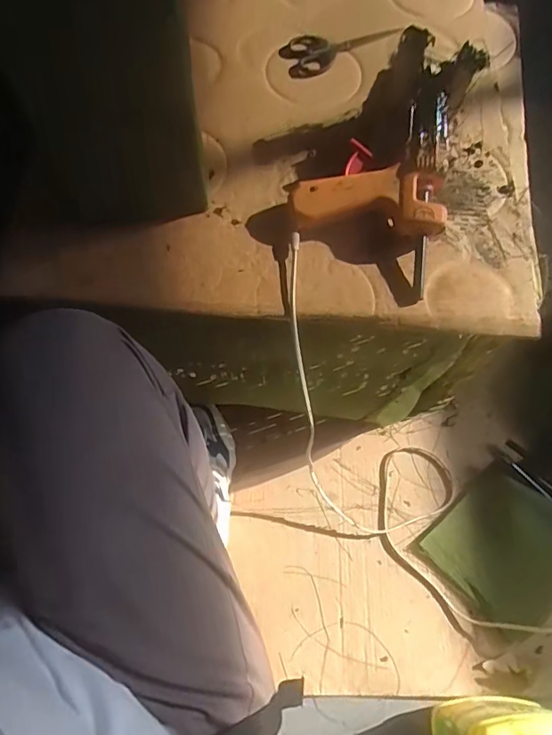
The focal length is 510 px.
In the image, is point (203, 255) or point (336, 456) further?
point (336, 456)

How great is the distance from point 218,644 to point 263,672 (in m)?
0.062

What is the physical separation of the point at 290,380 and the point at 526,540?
0.417 m

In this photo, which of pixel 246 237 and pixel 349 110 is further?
pixel 349 110

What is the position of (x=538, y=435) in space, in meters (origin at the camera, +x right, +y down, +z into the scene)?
(0.416, 0.108, 0.812)

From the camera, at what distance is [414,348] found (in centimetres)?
68.0

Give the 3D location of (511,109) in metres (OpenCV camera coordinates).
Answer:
(0.297, -0.325, 0.645)

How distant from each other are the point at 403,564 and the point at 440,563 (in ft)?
0.174

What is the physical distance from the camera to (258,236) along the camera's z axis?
555 millimetres

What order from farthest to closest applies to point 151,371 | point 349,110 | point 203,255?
point 349,110 → point 203,255 → point 151,371

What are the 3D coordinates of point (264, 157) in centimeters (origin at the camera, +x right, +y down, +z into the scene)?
(-1.3, -25.0, 60.8)

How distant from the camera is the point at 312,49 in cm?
66.3

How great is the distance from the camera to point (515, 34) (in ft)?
2.296

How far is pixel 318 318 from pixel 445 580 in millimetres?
469

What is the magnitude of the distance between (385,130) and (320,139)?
79 mm

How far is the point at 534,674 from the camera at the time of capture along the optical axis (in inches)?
26.78

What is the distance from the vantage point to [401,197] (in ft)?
1.743

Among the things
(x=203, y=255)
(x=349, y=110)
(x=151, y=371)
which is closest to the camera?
(x=151, y=371)

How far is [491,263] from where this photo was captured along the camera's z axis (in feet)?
1.797

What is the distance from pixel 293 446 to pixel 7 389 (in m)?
0.512

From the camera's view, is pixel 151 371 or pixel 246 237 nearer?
pixel 151 371

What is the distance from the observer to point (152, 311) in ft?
1.749

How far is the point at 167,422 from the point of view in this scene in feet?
1.205
